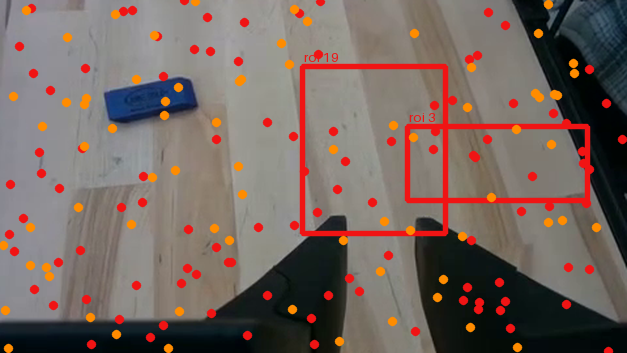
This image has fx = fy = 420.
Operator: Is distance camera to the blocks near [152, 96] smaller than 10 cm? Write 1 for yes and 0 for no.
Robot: 0
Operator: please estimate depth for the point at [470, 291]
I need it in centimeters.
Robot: 6.9
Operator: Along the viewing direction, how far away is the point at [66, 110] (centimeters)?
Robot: 25.3
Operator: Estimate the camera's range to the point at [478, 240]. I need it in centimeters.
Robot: 24.6
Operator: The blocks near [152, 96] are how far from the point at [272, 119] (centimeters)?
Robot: 7.1
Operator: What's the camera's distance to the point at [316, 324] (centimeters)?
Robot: 6.3
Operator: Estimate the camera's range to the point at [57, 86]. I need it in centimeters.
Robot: 25.8
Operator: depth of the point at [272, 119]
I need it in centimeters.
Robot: 26.3
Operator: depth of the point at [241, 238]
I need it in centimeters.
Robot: 23.4
